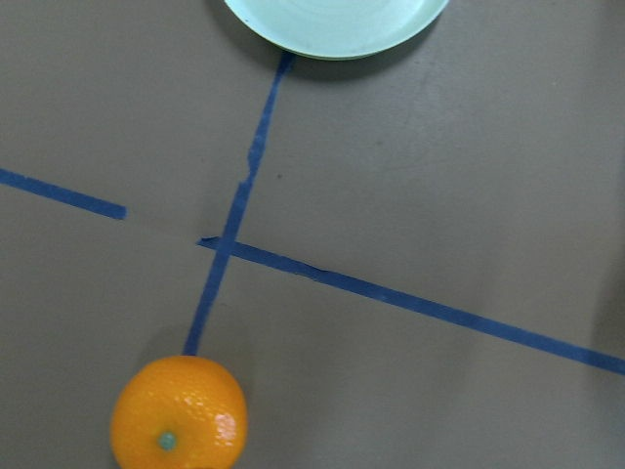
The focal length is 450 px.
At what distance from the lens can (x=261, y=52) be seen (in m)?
0.323

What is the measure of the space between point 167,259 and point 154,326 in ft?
0.148

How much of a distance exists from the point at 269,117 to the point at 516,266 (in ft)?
0.652

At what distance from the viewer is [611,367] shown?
0.301 metres

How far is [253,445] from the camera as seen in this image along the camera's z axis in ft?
0.957

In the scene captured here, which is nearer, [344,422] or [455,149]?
[344,422]

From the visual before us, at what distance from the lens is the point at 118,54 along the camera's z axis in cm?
32.1

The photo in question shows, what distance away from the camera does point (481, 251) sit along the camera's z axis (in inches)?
12.14

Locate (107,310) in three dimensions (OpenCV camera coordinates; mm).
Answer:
(-137, 51, 301)

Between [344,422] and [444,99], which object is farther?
[444,99]

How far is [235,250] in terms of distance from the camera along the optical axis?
306 millimetres

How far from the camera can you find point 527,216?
31.2 cm

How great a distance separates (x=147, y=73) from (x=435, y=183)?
216 millimetres

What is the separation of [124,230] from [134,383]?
10.5cm

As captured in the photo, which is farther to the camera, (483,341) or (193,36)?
(193,36)

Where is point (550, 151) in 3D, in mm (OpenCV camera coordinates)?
(166, -57, 317)

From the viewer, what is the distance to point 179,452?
0.787ft

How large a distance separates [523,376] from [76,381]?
295 mm

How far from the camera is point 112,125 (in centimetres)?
31.5

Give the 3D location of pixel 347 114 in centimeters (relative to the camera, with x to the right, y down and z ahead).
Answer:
(2.4, -8.3, 31.8)

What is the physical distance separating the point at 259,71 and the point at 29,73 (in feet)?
0.532
